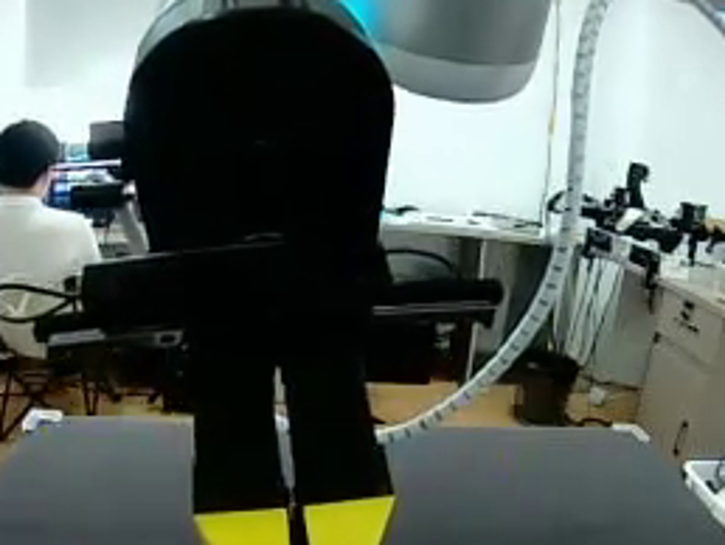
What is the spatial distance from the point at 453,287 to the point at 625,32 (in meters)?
3.217

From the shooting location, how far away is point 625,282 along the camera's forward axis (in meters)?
2.304

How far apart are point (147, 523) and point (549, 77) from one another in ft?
9.783

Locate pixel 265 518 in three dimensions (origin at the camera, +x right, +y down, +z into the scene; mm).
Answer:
(-21, 53, 119)

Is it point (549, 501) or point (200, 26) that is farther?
point (549, 501)

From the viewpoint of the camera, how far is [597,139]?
288.4cm

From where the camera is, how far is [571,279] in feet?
8.684

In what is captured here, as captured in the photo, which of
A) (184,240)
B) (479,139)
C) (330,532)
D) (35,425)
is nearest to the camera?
(330,532)

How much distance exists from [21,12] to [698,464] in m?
3.642

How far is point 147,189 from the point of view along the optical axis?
0.145m

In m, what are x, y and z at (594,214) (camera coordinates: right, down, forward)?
(0.939, -0.272, 2.291)

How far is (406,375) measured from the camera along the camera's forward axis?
274.1cm

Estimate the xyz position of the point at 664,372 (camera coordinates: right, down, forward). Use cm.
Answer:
(107.3, 29.3, 188.1)

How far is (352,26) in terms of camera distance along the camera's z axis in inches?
5.38

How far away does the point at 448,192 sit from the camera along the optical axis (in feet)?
9.561

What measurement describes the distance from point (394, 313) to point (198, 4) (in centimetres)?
10.2

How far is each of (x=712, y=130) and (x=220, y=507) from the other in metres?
3.448

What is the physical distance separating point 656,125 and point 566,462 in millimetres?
2846

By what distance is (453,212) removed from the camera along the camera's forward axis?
2.914m

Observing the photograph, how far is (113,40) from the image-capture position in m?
2.671

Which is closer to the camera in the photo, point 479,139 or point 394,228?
point 394,228

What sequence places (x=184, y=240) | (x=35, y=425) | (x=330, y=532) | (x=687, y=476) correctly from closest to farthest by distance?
(x=330, y=532), (x=184, y=240), (x=35, y=425), (x=687, y=476)

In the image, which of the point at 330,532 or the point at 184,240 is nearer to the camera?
the point at 330,532
